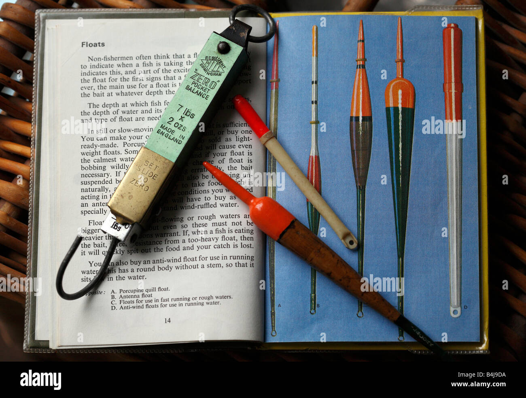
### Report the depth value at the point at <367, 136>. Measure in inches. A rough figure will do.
11 inches

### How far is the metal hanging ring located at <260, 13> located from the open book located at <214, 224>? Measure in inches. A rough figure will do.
4 inches

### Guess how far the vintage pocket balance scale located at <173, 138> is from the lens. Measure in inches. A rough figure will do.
11 inches

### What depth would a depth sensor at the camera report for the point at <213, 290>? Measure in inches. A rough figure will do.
11 inches

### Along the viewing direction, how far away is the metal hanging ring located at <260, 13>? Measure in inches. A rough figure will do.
11 inches

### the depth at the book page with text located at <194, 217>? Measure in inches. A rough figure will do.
11 inches

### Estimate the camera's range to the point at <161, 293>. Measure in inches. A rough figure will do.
11 inches

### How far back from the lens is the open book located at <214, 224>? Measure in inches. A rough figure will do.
11 inches

